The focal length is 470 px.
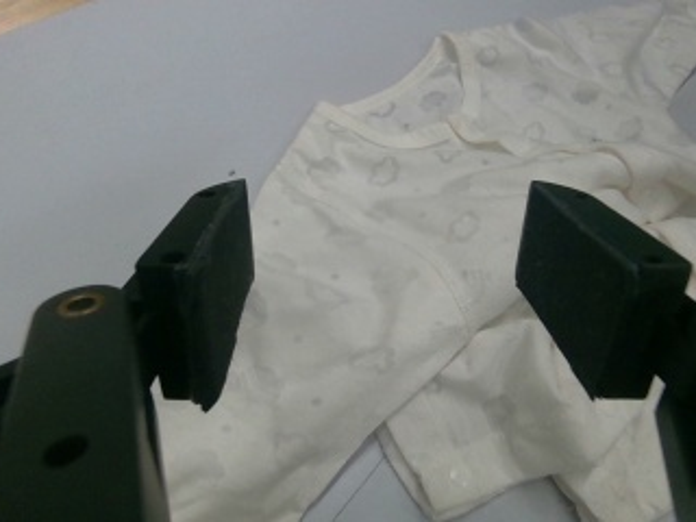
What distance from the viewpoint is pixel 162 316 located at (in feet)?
0.26

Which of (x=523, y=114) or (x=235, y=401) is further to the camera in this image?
(x=523, y=114)

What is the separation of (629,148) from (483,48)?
0.12 m

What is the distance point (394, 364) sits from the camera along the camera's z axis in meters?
0.21

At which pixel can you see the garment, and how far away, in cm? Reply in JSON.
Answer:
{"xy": [503, 120], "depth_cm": 29.1}

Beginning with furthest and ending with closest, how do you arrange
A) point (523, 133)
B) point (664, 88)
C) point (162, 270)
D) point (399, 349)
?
point (664, 88)
point (523, 133)
point (399, 349)
point (162, 270)

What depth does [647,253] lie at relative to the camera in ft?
0.26

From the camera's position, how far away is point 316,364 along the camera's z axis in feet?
0.66

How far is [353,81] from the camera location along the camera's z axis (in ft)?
0.96

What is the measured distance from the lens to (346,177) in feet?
0.83

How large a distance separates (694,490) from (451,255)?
173mm

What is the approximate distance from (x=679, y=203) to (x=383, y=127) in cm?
18.4

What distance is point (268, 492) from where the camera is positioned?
0.574 feet

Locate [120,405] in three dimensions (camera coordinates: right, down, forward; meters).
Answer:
(-0.028, 0.018, 0.058)

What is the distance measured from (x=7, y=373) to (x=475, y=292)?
194 mm

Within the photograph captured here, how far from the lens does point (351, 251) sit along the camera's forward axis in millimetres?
232

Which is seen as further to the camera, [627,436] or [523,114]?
[523,114]

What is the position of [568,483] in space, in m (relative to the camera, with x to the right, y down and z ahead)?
(0.091, 0.092, 0.192)
